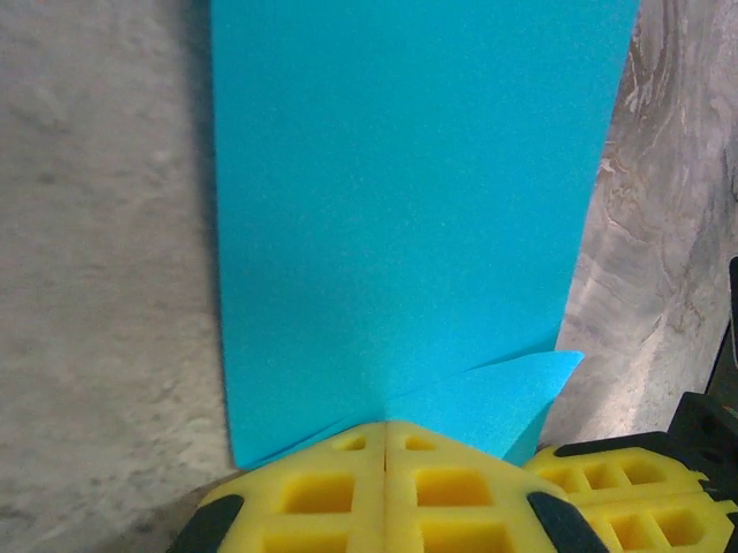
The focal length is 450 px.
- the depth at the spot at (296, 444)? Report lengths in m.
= 0.079
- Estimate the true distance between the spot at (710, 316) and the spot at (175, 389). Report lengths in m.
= 0.352
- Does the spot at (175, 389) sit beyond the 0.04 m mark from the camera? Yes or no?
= yes
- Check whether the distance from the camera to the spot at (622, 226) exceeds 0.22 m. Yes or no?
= no
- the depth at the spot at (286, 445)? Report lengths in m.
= 0.078
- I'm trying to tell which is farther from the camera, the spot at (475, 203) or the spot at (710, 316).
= spot at (710, 316)
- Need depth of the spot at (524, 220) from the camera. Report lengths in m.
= 0.108
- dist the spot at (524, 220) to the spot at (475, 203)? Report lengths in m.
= 0.020
